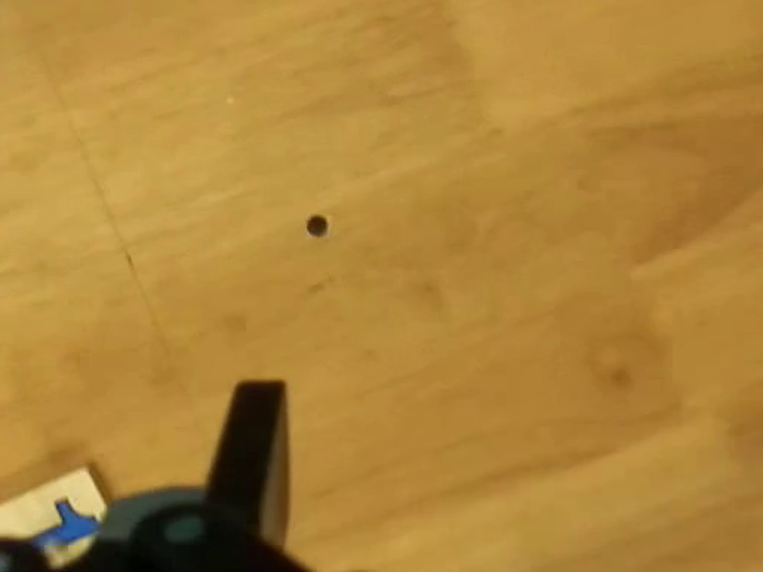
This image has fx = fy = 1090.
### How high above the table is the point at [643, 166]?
0.0 centimetres

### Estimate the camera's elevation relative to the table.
46.3 centimetres

